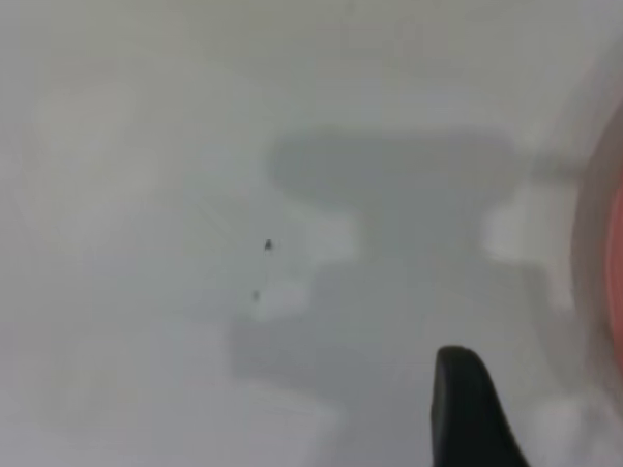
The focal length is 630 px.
Report the depth value at the spot at (602,310). [cm] A rough figure will do. Digits only.
24

What's the depth to the spot at (11,443)? [cm] A rough figure will do. Digits only.
27

what depth is the spot at (386,95) at
[cm] A rough figure will do. Digits only.
25

From where this photo was taken, how far away is the spot at (411,38)? [cm] A rough figure will do. Digits only.
25

If you stretched a string from the spot at (60,427) straight to the spot at (613,23), how long would it be? [cm] A rough figure will do. Digits only.
27

How far do you reckon the spot at (602,310) is from the spot at (411,38)? [cm] A rough figure will do. Digits only.
13

How far into the scene is the spot at (60,427), counting from the camera? [cm] A rough figure will do. Digits only.
27

